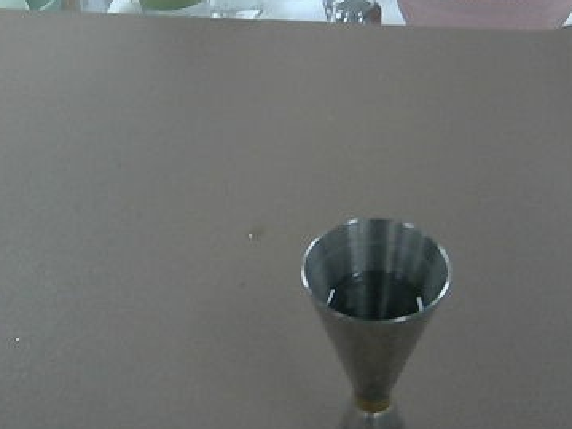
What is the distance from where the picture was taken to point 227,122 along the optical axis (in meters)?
0.53

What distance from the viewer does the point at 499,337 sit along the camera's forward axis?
1.189 ft

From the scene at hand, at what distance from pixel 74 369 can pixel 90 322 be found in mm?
30

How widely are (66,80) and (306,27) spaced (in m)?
0.21

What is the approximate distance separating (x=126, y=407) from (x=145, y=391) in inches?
0.45

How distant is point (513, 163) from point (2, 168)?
0.34m

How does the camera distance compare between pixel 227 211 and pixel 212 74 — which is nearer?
pixel 227 211

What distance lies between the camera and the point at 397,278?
0.26 metres

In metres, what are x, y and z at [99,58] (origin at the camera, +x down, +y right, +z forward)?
(-0.132, -0.158, 0.616)

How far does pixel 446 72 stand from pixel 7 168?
32.6 centimetres

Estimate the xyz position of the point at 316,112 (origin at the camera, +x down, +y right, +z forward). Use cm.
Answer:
(-7.3, 2.2, 53.0)

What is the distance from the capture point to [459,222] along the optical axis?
42.8 centimetres

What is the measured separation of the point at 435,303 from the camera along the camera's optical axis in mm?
227

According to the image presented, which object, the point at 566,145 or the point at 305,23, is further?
the point at 305,23

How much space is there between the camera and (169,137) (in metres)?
0.52

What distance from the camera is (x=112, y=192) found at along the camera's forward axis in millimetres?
471

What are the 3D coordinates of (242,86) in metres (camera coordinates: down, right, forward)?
(-0.098, -0.033, 0.565)

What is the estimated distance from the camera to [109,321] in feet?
1.26

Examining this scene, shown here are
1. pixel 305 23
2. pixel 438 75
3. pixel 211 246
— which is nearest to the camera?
pixel 211 246

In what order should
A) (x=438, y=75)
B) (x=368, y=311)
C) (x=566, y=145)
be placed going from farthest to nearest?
1. (x=438, y=75)
2. (x=566, y=145)
3. (x=368, y=311)

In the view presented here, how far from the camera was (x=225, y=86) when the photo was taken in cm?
56.7

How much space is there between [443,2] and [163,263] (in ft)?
1.35

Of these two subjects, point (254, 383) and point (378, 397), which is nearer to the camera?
point (378, 397)
